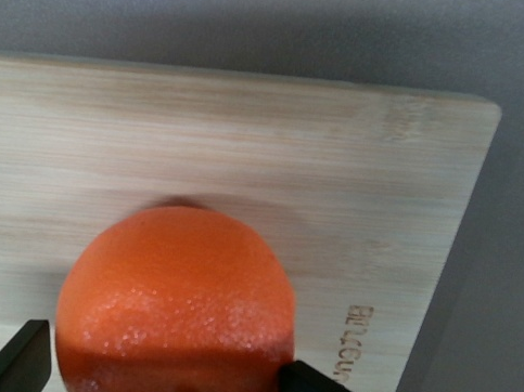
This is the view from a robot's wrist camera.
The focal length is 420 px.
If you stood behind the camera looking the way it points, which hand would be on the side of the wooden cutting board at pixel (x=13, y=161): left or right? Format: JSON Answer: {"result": "left"}
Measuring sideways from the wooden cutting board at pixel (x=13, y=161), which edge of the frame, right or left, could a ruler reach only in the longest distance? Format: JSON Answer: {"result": "right"}
